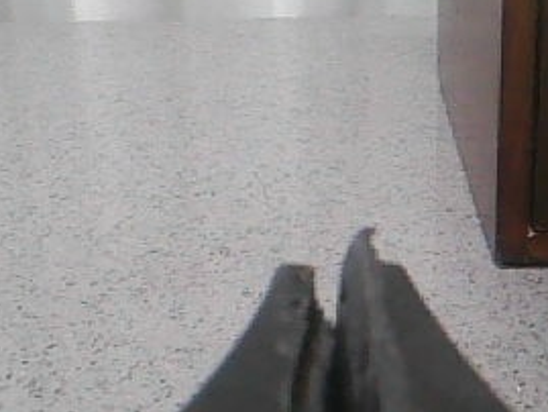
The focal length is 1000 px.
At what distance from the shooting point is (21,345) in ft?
1.131

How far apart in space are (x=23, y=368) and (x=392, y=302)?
24.3 cm

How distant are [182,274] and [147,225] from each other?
52 millimetres

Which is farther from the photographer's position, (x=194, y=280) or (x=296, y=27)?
(x=296, y=27)

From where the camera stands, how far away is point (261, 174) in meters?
0.478

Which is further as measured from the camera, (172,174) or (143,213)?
(172,174)

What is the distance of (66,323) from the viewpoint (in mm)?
357

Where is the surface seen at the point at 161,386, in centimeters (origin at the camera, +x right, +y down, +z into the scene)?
(-3.4, 5.5, 31.6)

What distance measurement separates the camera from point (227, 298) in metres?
0.365

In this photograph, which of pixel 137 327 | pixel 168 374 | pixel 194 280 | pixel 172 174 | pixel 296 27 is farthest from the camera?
pixel 296 27

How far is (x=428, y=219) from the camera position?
41.7 centimetres

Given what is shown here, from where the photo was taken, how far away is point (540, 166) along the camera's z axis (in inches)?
14.10

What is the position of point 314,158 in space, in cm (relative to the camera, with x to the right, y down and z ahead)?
(2.0, -2.4, 49.4)

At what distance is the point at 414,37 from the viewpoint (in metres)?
0.711

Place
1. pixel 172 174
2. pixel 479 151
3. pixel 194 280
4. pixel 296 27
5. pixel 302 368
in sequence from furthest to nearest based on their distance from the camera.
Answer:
1. pixel 296 27
2. pixel 172 174
3. pixel 479 151
4. pixel 194 280
5. pixel 302 368

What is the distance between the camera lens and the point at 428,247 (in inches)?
15.48

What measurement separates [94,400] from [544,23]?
19.2 cm

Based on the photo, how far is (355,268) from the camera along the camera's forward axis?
0.124 m

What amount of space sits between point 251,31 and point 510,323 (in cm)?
45.5

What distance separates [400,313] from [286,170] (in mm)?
372

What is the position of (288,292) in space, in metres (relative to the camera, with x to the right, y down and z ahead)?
(0.002, 0.010, 0.118)

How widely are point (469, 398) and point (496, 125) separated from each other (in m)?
0.286
